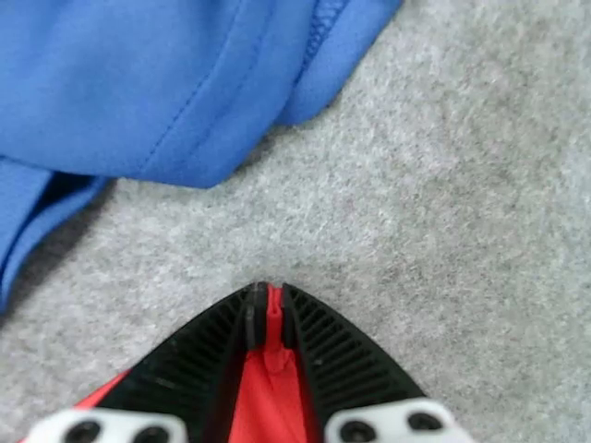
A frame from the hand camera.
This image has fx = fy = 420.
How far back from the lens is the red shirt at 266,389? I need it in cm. 12.4
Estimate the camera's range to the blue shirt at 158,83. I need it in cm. 8.7
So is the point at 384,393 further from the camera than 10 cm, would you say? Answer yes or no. no
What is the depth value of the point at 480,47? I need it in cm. 11.5
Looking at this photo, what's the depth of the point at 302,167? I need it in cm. 11.6
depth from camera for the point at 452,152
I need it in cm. 12.1
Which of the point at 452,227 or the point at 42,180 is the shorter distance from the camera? point at 42,180
